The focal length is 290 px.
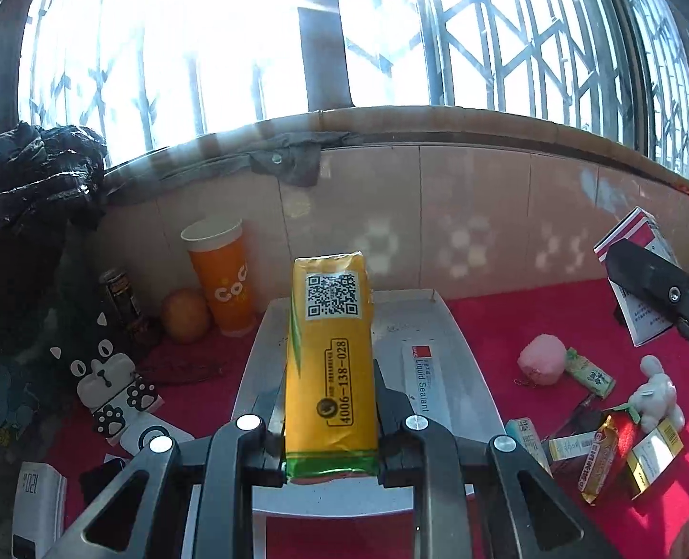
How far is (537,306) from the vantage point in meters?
0.433

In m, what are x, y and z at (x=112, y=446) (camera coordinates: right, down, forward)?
(-0.274, 0.196, 0.223)

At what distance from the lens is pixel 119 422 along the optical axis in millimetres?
238

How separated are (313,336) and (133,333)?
1.437 ft

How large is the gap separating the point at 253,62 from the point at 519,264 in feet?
2.100

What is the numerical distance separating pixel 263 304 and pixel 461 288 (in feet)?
1.085

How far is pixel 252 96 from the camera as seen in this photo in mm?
488

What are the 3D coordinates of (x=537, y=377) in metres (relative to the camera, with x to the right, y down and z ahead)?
(0.230, 0.114, 0.280)

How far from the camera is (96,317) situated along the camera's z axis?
0.919ft

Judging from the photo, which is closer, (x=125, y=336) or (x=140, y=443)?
(x=140, y=443)

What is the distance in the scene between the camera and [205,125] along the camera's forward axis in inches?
19.80

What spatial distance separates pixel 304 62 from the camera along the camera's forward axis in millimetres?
413

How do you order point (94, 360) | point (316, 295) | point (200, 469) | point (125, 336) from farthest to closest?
point (125, 336), point (94, 360), point (316, 295), point (200, 469)

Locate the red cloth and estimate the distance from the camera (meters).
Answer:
[527, 319], 0.405 meters

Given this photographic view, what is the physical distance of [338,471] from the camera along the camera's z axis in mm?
61

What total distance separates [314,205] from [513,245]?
337 millimetres

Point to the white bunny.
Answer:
(654,399)

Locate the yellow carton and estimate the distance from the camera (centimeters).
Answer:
[331, 358], 7.8 centimeters

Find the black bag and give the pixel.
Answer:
(15, 182)

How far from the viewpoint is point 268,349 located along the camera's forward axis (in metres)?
0.360

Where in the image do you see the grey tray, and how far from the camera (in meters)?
(460, 358), 0.313 meters

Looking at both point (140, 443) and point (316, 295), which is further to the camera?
point (140, 443)
